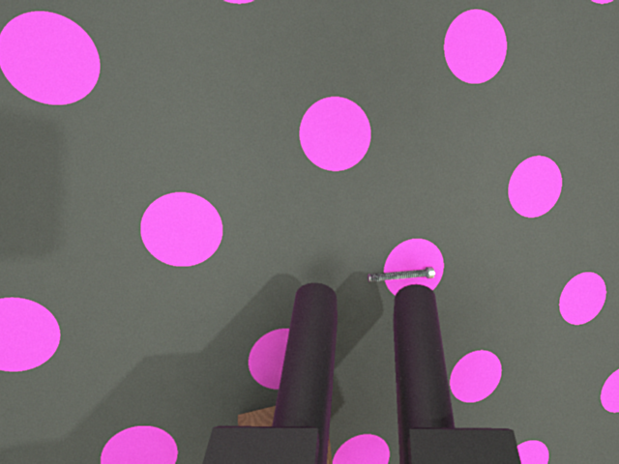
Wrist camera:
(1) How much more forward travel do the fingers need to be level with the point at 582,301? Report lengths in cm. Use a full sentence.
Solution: The approach-axis offset between the TCP and the point at 582,301 is 4.0 centimeters.
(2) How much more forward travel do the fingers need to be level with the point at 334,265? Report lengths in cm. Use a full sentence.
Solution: The approach-axis offset between the TCP and the point at 334,265 is 2.1 centimeters.
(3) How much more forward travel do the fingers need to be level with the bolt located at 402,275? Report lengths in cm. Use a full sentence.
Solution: The approach-axis offset between the TCP and the bolt located at 402,275 is 2.3 centimeters.
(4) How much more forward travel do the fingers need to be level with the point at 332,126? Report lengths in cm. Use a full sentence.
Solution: The approach-axis offset between the TCP and the point at 332,126 is 4.1 centimeters.
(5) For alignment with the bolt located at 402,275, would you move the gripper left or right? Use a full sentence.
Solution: In this image, the bolt located at 402,275 sits on the gripper's right.
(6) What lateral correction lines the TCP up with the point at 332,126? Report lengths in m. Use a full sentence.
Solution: I need to move sideways to line up with the point at 332,126, and the move is 0.011 meters left.
